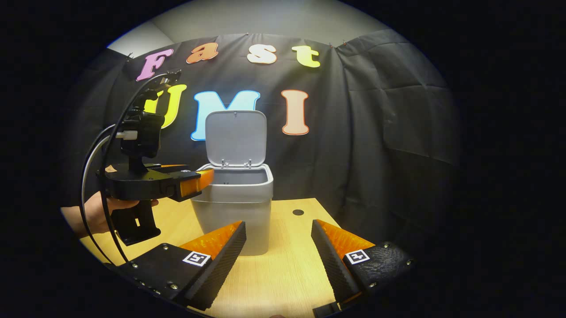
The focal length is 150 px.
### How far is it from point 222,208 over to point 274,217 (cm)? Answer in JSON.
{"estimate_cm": 39.8}

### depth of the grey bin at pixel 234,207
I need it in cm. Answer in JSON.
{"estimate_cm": 28.1}

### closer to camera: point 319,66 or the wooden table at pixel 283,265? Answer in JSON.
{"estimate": "wooden table at pixel 283,265"}

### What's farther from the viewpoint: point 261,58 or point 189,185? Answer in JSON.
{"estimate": "point 261,58"}

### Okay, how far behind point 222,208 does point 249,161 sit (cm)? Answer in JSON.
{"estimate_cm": 17.8}

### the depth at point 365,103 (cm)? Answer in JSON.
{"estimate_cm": 66.8}

